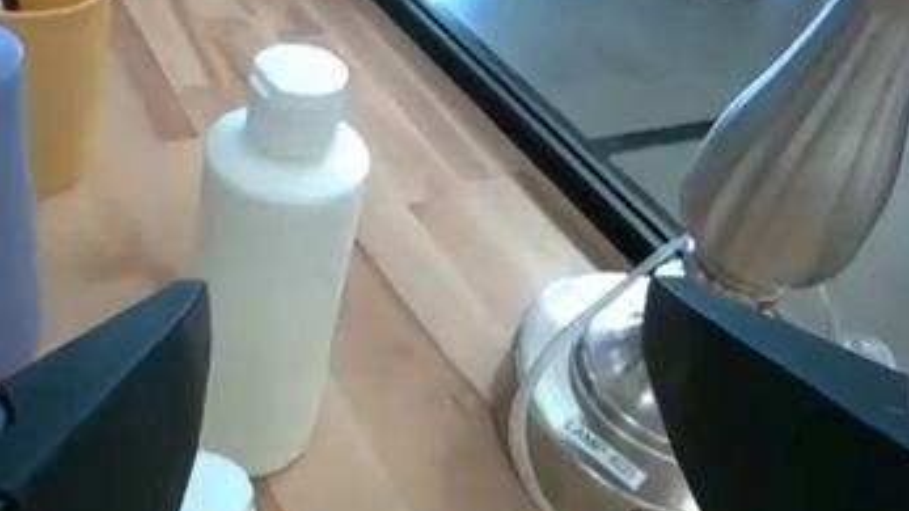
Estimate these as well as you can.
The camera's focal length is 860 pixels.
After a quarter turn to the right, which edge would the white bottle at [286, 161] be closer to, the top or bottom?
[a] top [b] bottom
a
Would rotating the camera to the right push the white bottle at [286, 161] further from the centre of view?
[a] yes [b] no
a
